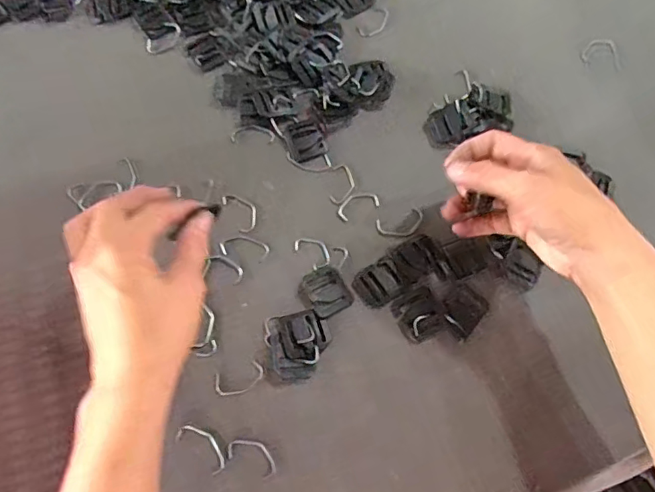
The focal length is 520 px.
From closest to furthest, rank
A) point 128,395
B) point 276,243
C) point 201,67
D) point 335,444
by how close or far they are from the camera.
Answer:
point 128,395 → point 335,444 → point 276,243 → point 201,67

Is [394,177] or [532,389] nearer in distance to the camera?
[532,389]

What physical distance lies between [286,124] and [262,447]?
253 mm

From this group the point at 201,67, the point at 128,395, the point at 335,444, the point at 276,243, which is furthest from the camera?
the point at 201,67

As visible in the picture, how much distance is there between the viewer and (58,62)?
1.700 feet

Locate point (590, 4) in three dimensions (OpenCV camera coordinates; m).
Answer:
(0.253, -0.232, 0.502)

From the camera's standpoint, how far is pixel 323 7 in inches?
18.70

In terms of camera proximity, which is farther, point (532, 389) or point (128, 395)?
point (532, 389)

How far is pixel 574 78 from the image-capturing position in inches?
18.88

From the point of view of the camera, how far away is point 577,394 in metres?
0.369

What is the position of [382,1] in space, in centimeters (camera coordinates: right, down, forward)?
(5.1, -22.6, 48.4)

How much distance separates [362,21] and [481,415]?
34.9cm

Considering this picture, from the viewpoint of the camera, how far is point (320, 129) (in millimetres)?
436

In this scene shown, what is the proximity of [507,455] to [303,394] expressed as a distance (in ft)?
0.481

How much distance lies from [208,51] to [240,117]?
7.5 cm

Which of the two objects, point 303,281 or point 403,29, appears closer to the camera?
point 303,281

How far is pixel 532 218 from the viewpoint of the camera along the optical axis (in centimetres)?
31.9

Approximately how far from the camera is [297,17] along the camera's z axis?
47.0 centimetres

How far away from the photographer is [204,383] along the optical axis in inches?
14.44

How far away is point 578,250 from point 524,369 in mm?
109

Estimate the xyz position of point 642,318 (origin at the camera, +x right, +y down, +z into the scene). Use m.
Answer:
(0.177, 0.041, 0.294)

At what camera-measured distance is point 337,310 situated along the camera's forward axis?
1.262 feet

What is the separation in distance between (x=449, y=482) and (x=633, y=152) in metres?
0.340
